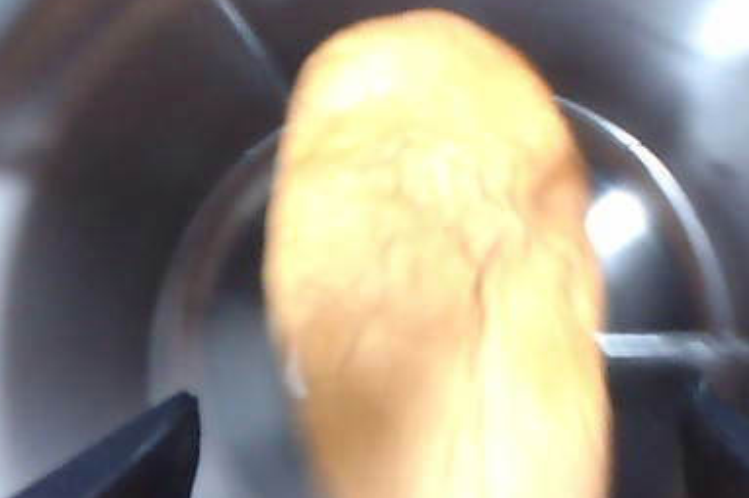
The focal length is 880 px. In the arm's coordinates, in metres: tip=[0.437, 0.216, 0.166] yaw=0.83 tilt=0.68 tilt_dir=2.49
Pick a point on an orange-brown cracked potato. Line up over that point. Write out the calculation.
Orange-brown cracked potato: at (440, 309)
Where the gripper would land: (445, 419)
Offset right in the image ≈ -0.001 m
Offset up in the image ≈ 0.016 m
Image right, in the arm's axes = (cos(yaw), sin(yaw)) = (cos(0.83), sin(0.83)) = (0.675, 0.738)
Image up, in the arm's axes = (-sin(yaw), cos(yaw)) = (-0.738, 0.675)
Move = offset right × image right + offset up × image up = -0.001 × (0.675, 0.738) + 0.016 × (-0.738, 0.675) = (-0.012, 0.010) m
Goal = tip + move = (0.437, 0.216) + (-0.012, 0.010) = (0.425, 0.226) m
Length of the move = √((-0.012)² + 0.010²) = 0.016 m
Lined up before moving (within 0.02 m)? 0.016 < 0.02, so yes
